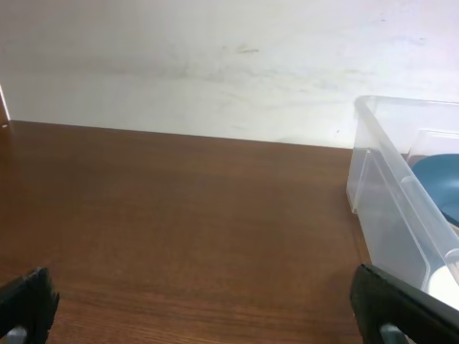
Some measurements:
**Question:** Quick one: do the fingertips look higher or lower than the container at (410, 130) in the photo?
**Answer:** lower

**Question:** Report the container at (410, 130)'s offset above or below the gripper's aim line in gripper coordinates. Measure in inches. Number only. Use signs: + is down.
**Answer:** 2.5

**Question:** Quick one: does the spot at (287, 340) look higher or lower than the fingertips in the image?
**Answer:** lower

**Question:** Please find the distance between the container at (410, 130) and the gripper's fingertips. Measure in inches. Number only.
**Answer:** 17.5

